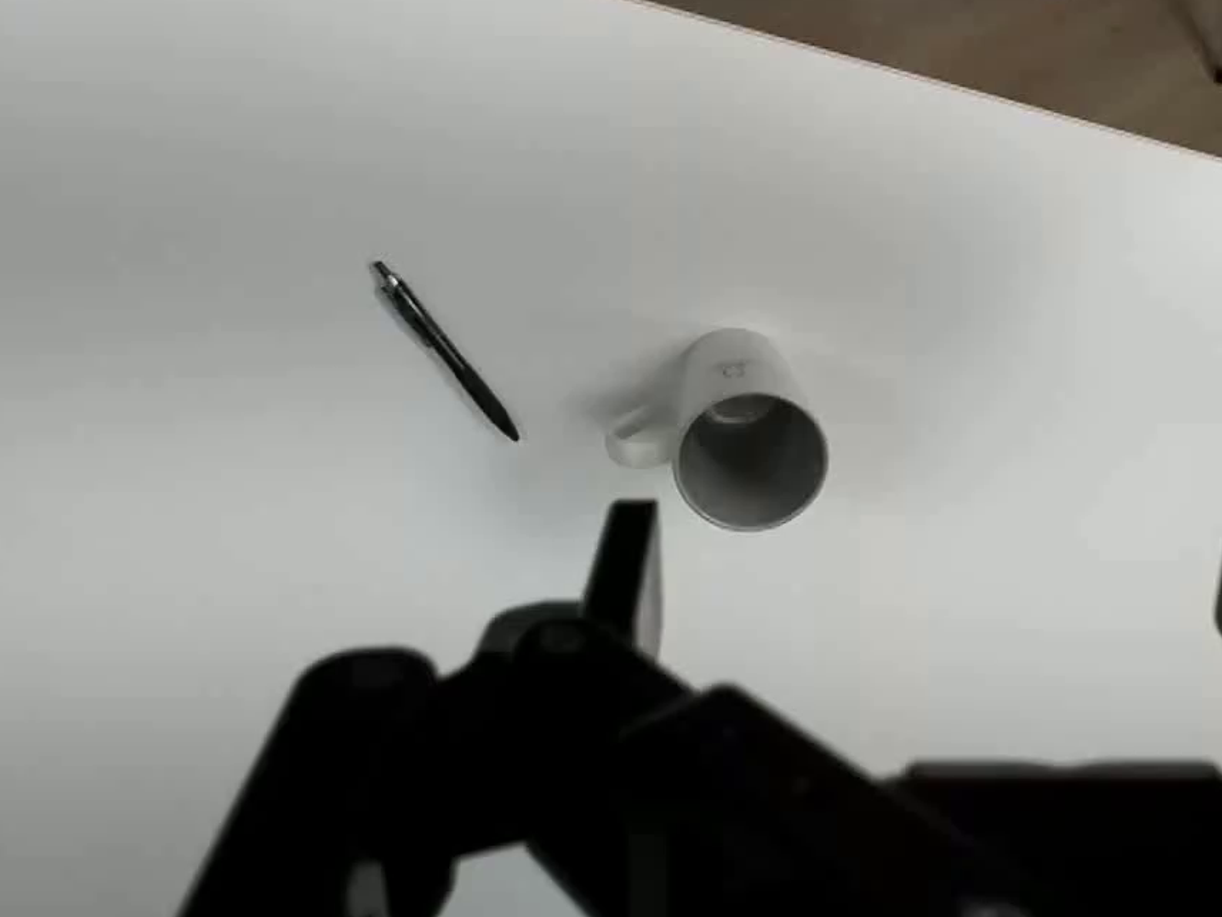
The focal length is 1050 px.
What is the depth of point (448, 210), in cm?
62.2
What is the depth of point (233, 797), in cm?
77.2
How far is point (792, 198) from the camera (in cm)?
63.8
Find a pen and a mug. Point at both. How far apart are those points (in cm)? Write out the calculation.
Pen: pixel (447, 351), depth: about 65.0 cm
Mug: pixel (739, 377), depth: about 56.8 cm
Offset in the image plane: about 18.3 cm
Depth offset = 65.0 - 56.8 = 8.2 cm
Total distance = sqrt(offset in the image plane^2 + depth offset^2) = sqrt(18.3^2 + 8.2^2) = 20.1 cm
